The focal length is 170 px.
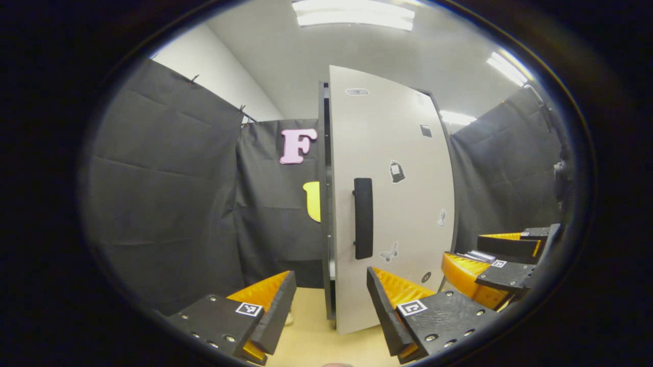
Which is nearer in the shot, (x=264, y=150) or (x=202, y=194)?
(x=202, y=194)

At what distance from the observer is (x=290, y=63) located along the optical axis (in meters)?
1.554

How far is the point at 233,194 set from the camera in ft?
3.153

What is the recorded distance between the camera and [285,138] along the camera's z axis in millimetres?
1169

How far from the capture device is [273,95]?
7.429 ft

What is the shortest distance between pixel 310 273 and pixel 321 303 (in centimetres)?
32.4

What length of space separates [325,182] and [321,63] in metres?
2.177

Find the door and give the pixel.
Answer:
(398, 204)

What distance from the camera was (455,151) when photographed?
1.129 m

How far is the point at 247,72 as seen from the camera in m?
1.559

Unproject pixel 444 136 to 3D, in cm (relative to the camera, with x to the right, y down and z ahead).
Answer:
(37.1, -17.5, 39.3)

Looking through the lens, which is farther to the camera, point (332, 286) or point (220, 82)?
point (220, 82)

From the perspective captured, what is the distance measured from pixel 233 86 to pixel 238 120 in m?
0.812

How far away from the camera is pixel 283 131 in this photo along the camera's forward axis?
118.0cm

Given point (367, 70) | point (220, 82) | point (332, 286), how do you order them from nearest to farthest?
point (332, 286) < point (220, 82) < point (367, 70)

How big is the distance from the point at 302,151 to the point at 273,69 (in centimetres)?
173.4

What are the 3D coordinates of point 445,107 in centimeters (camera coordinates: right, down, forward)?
(220.9, -162.8, 207.4)

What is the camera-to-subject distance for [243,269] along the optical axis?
876 millimetres
